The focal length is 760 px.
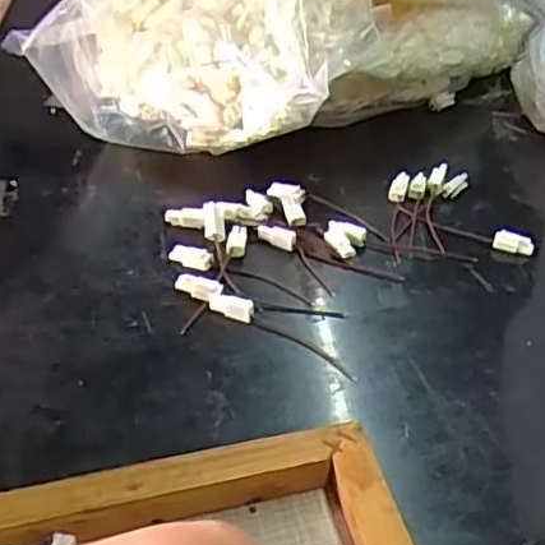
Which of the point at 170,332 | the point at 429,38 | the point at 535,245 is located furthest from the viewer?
the point at 429,38

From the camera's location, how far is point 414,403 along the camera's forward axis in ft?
1.246

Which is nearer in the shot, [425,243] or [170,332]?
[170,332]

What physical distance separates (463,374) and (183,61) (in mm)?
327

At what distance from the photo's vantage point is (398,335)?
1.385ft

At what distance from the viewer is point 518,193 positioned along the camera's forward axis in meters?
0.554

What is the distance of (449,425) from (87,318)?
0.208 metres

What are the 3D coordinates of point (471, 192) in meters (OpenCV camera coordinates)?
(0.147, -0.059, 0.550)

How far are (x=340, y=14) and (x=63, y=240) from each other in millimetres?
264

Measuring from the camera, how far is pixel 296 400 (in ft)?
1.269

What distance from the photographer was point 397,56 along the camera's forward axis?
0.578 metres

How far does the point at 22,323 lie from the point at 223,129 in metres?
0.200

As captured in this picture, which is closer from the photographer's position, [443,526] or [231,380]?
[443,526]

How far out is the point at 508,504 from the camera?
32.6 centimetres

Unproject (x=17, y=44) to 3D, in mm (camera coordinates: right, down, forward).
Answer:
(-170, -152, 543)

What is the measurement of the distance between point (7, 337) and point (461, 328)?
0.251m

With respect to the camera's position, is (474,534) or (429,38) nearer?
(474,534)

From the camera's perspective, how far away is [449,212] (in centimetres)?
53.2

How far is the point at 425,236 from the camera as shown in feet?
1.658

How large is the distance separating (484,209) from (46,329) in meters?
0.306

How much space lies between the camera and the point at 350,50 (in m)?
0.557

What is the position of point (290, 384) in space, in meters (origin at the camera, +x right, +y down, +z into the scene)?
(0.010, 0.059, 0.395)

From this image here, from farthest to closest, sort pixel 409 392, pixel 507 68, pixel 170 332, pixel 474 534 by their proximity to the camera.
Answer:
pixel 507 68, pixel 170 332, pixel 409 392, pixel 474 534
